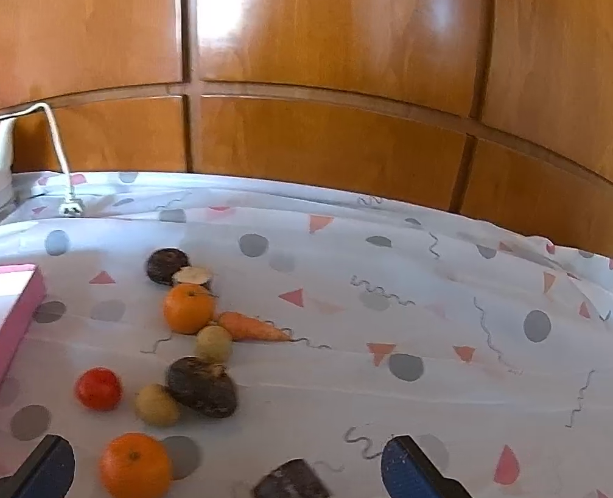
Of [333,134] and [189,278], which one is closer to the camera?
[189,278]

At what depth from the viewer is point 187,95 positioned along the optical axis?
1.582 ft

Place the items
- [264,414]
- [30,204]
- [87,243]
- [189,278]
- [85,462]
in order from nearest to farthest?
[85,462] → [264,414] → [189,278] → [87,243] → [30,204]

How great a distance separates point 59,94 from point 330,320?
1.706 feet

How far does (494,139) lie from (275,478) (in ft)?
1.715

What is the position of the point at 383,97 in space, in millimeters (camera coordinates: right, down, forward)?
(112, -207, 476)

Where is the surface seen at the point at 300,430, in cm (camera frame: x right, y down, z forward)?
(-0.1, 11.6, 22.2)

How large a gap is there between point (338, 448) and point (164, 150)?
46.6 cm

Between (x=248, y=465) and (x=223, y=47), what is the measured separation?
1.569 ft

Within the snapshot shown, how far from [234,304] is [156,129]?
1.049 ft

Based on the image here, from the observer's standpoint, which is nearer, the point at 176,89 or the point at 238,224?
the point at 238,224

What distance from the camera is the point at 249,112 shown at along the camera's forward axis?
49.0cm

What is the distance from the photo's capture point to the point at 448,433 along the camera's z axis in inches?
9.27

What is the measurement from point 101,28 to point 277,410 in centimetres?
54.3

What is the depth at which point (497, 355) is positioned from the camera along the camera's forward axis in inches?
12.53

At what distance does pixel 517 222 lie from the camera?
0.536m

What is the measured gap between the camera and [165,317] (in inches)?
10.97

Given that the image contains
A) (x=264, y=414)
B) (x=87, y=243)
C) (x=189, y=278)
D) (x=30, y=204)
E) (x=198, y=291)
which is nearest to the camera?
(x=264, y=414)

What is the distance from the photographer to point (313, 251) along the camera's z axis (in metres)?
0.409

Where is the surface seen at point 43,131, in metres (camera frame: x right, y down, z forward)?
(-0.410, -0.220, 0.486)

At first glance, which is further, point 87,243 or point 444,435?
point 87,243

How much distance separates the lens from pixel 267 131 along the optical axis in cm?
50.2

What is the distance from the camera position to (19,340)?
0.764 feet
